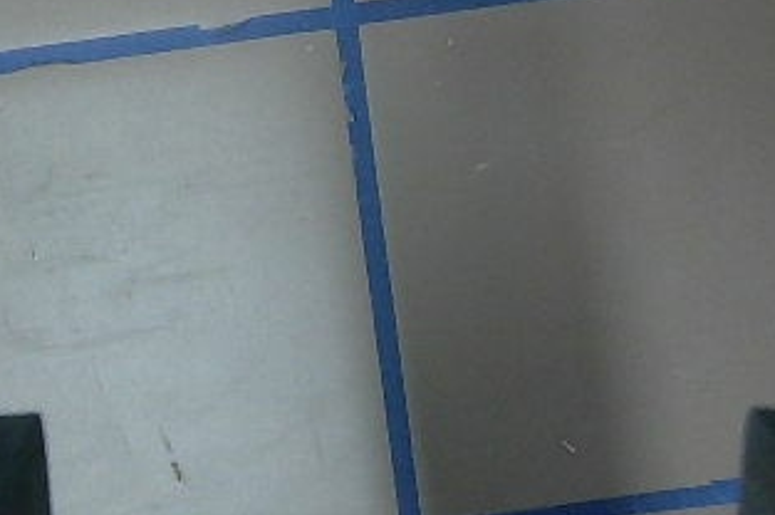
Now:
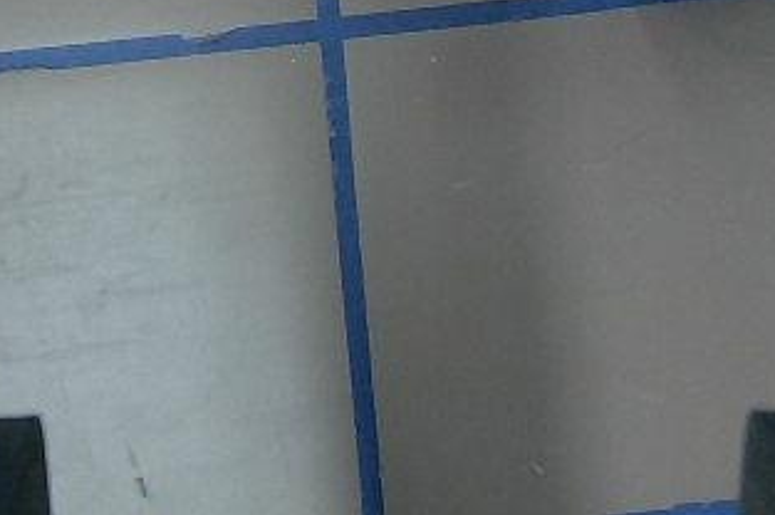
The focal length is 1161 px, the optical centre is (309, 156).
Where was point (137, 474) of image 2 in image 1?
[172, 458]
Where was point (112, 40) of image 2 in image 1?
[132, 33]
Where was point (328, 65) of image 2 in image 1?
[344, 51]
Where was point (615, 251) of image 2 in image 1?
[639, 228]
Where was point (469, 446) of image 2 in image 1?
[498, 426]
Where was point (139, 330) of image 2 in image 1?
[168, 318]
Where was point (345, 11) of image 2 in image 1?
out of view
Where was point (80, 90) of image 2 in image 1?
[102, 83]
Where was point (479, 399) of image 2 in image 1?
[506, 379]
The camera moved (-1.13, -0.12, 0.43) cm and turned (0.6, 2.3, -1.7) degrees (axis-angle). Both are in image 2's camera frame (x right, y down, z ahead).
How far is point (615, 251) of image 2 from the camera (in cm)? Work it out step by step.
In image 1: (639, 228)
Lens distortion: small
With the camera's turn undone = (639, 228) rotated by (-0.6, -2.3, 1.7) degrees = (587, 248)
Disparity in x = 587 − 615 = -28 px
Pixels from centre = 587 − 309 = 278 px
Depth = (focal length × move right − pixels from centre × move ahead) ÷ disparity = (1161 × (-1.13) − 278 × 0.43) ÷ (-28) = (-1311.93 − 119.54) ÷ (-28) = -1431.47 ÷ (-28) = 51.1 cm
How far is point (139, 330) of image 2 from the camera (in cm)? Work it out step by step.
In image 1: (168, 318)
Lens distortion: small
With the camera's turn undone = (168, 318) rotated by (-0.6, -2.3, 1.7) degrees = (115, 326)
Disparity in x = 115 − 139 = -24 px
Pixels from centre = 115 − 309 = -194 px
Depth = (focal length × move right − pixels from centre × move ahead) ÷ disparity = (1161 × (-1.13) − (-194) × 0.43) ÷ (-24) = (-1311.93 − (-83.42)) ÷ (-24) = -1228.51 ÷ (-24) = 51.2 cm
